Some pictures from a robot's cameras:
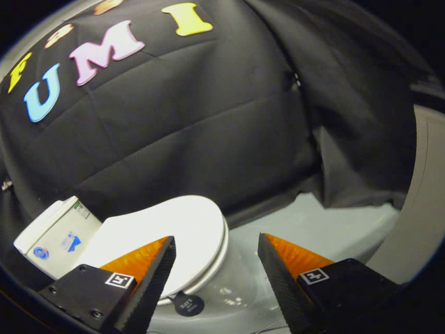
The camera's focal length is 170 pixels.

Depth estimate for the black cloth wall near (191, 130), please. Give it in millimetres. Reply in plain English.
Its depth is about 690 millimetres.
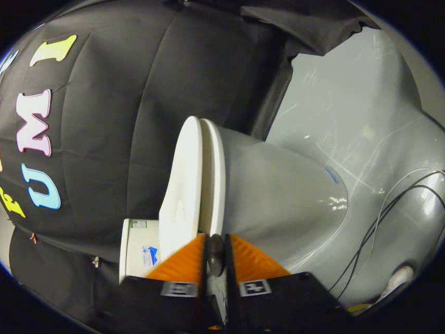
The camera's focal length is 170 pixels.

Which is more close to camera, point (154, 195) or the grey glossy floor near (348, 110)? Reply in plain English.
The grey glossy floor near (348, 110) is the nearer one.
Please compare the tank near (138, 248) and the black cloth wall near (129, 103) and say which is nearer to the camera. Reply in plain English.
The tank.
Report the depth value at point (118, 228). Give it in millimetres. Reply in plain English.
Its depth is about 850 millimetres.
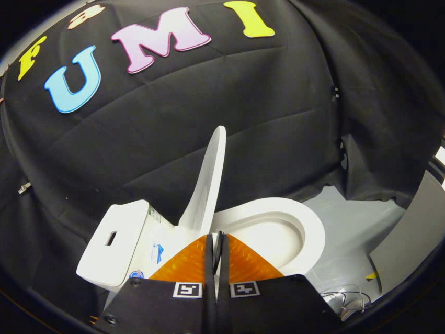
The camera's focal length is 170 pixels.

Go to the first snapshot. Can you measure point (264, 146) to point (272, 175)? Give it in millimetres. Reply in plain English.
It's about 184 millimetres.
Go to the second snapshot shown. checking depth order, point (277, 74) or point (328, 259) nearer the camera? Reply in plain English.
Point (328, 259) is the nearer one.
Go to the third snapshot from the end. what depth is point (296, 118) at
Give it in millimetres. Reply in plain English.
Approximately 770 millimetres.
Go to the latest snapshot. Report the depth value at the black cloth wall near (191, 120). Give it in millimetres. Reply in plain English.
Approximately 673 millimetres.
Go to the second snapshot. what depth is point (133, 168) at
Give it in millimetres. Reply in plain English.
I'd say 715 millimetres.
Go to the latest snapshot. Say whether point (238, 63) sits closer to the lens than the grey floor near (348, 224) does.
Yes.
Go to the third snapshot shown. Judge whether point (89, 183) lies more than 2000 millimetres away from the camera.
No.
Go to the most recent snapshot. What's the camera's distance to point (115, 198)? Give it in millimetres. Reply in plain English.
748 millimetres or so.
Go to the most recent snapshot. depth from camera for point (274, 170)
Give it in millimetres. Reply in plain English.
It's 883 millimetres away.
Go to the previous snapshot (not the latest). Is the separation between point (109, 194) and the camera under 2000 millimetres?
Yes.
